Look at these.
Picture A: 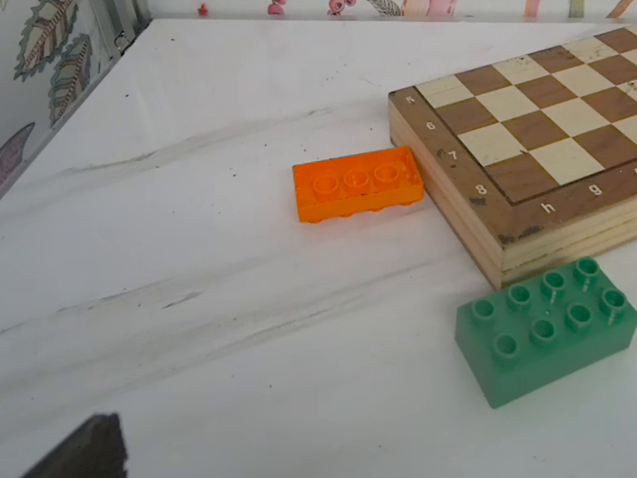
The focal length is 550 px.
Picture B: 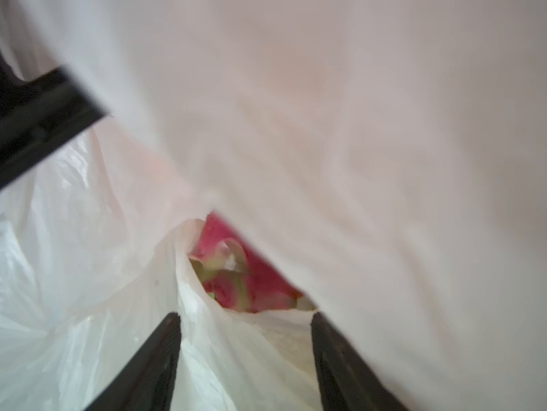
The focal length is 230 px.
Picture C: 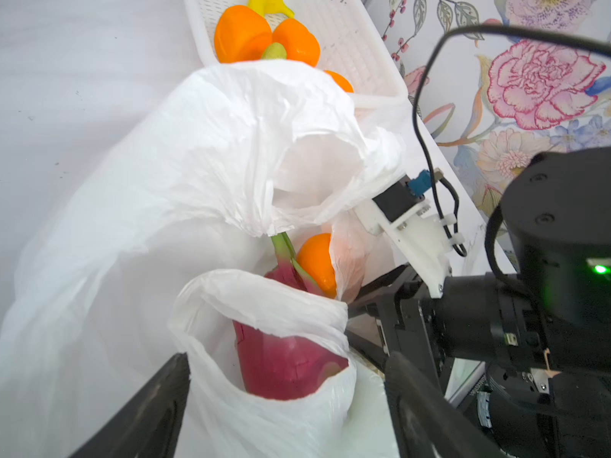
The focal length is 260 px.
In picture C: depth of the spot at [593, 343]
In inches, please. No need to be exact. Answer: 6 in
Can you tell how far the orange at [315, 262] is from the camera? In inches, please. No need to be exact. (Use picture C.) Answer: 10 in
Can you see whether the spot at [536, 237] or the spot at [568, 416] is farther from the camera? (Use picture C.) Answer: the spot at [568, 416]
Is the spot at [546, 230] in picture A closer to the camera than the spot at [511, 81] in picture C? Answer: yes
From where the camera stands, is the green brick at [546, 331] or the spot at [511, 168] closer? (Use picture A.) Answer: the green brick at [546, 331]
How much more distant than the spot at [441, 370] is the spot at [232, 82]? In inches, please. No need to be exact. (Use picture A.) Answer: 6 in
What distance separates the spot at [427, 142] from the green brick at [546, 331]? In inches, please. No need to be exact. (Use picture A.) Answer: 4 in
